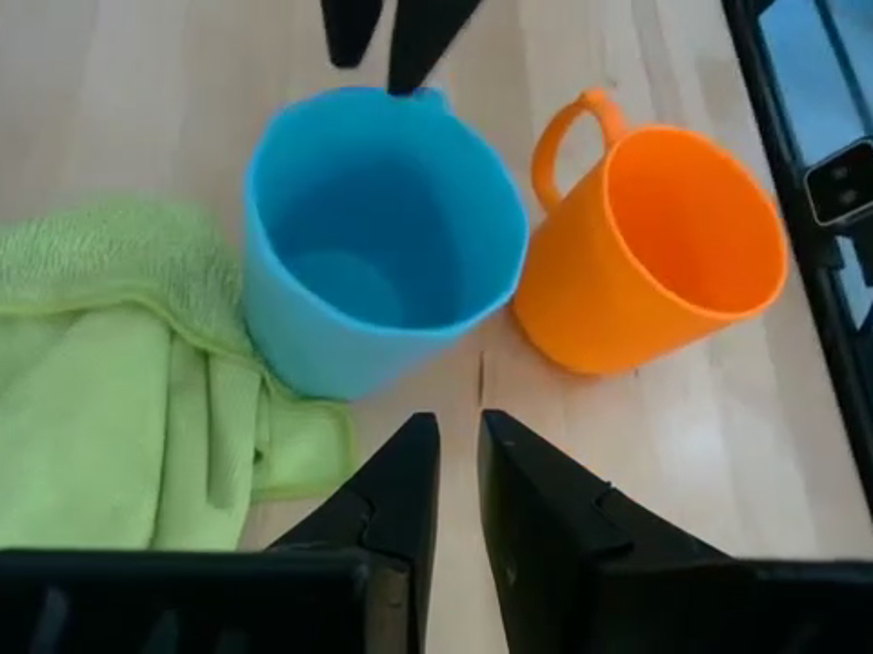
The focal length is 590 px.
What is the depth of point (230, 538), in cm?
20.9
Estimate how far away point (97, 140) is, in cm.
25.8
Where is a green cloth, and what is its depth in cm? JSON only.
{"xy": [57, 411], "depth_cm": 18.9}
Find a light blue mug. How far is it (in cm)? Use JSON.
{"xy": [388, 218], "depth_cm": 24.3}
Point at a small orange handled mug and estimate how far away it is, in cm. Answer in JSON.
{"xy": [659, 242], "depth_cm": 27.8}
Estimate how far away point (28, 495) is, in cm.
17.4
